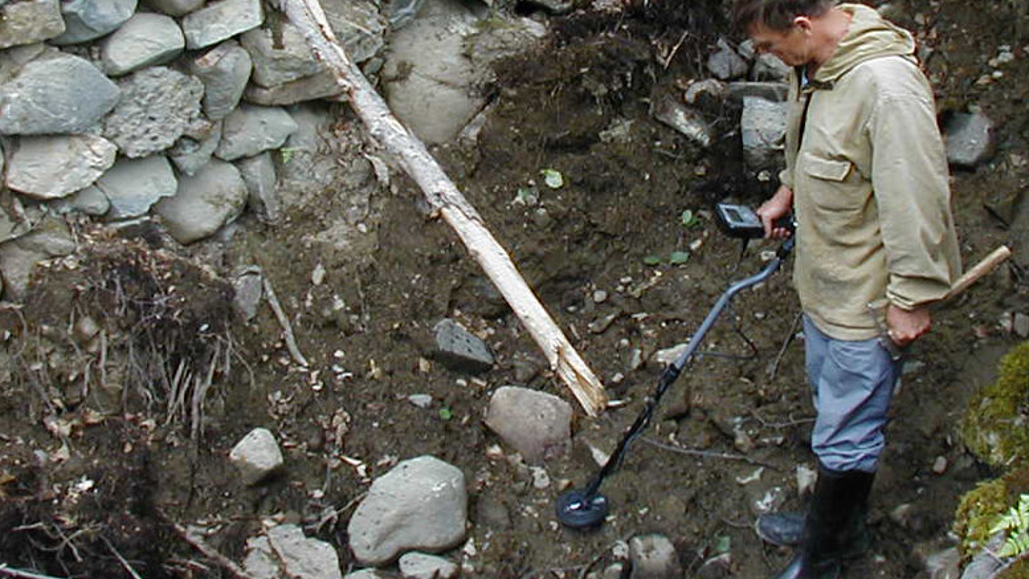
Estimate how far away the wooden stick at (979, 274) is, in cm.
355.3
